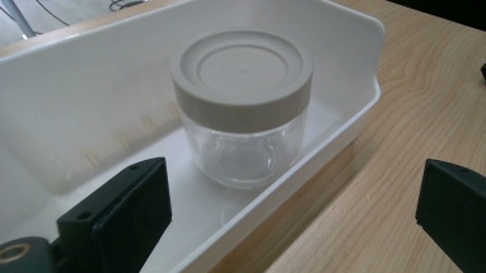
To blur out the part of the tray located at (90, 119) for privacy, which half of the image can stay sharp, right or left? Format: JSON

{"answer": "right"}

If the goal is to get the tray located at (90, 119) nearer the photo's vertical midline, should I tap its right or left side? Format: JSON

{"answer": "left"}

